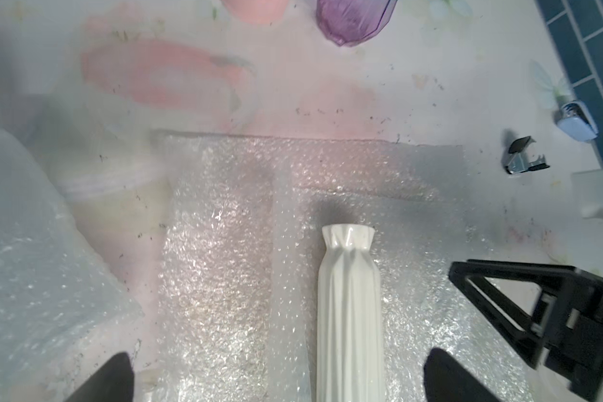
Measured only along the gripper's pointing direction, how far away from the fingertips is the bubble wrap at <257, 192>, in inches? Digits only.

9.0

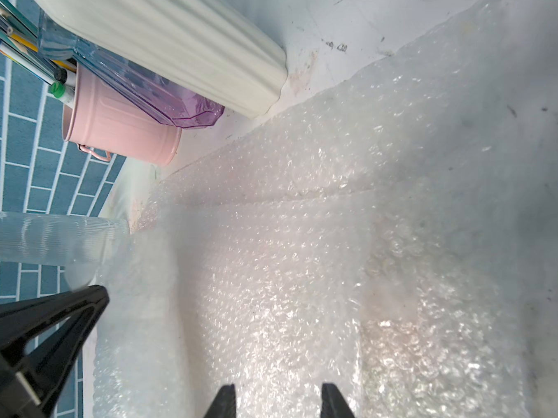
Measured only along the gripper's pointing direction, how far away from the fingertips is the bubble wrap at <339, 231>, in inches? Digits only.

4.0

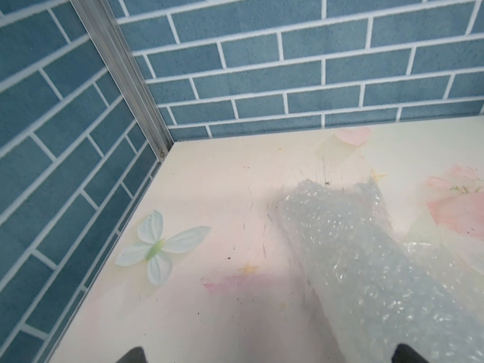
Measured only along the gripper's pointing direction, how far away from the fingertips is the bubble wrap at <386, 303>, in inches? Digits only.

1.7

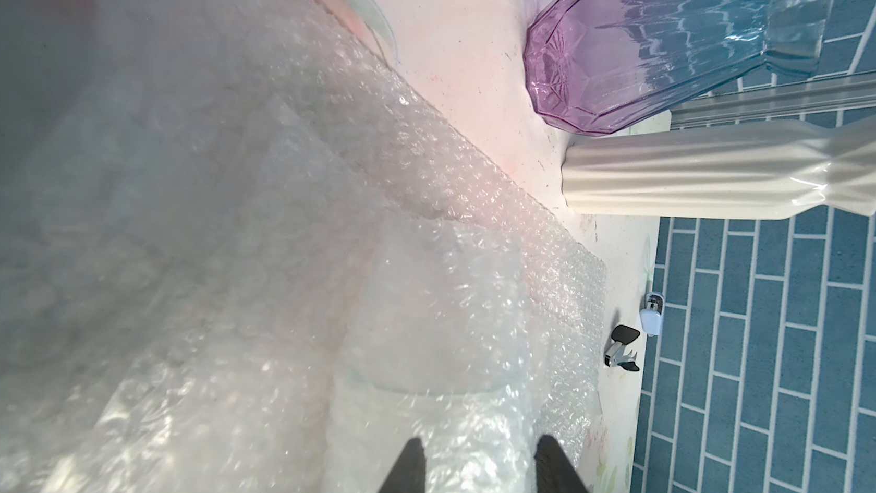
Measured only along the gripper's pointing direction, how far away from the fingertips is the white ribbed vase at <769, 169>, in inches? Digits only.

5.5

